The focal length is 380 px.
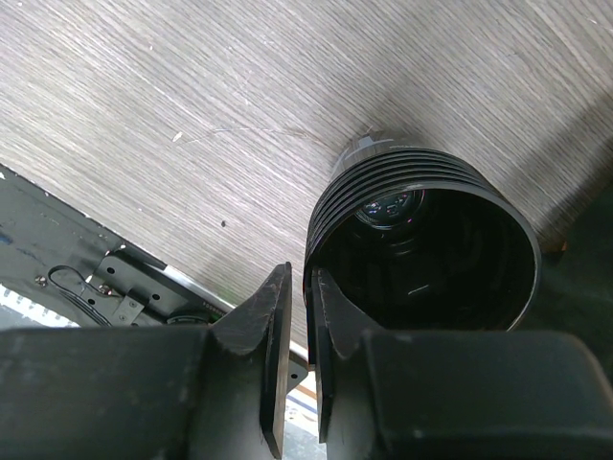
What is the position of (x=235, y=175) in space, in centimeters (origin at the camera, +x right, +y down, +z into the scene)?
(-5.1, -3.7, 26.1)

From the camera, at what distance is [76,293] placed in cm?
29.9

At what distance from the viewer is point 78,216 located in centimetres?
28.0

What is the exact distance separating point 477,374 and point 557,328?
0.731 feet

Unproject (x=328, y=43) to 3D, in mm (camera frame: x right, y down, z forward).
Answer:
(12, -110, 220)

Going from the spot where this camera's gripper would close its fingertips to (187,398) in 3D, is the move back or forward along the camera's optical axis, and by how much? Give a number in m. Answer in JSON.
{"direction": "back", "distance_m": 0.113}

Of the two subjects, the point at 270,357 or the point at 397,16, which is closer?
the point at 270,357

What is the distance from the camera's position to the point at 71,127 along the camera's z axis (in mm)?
249

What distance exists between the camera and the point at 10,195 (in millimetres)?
274

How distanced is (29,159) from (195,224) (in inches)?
4.82

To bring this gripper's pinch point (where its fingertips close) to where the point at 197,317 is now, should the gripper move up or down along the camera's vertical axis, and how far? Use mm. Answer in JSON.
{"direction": "down", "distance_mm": 54}

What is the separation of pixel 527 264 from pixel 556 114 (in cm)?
14.2

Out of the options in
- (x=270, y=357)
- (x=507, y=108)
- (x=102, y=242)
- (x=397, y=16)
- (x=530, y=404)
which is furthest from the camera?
(x=102, y=242)

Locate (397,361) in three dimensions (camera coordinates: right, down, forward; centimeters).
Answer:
(0.8, 1.2, 3.3)

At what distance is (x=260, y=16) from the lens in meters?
0.21

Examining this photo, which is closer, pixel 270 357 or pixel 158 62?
pixel 270 357

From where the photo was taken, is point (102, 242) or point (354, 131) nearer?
point (354, 131)

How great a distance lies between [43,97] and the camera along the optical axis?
0.24m

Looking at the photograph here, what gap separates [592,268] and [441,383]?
0.23 meters

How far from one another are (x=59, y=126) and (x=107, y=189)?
0.05 m

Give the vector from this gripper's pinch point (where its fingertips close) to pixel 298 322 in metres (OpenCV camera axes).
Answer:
(-0.005, 0.062, 0.172)

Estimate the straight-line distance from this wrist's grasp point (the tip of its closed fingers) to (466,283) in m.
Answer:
0.09

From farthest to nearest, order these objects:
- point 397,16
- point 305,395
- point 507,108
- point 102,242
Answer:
point 305,395 → point 102,242 → point 507,108 → point 397,16

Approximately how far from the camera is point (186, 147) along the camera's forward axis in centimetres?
25.3

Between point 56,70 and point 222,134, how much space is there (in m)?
0.11

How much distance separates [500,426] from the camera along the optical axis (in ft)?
0.10

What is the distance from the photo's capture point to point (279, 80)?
0.757ft
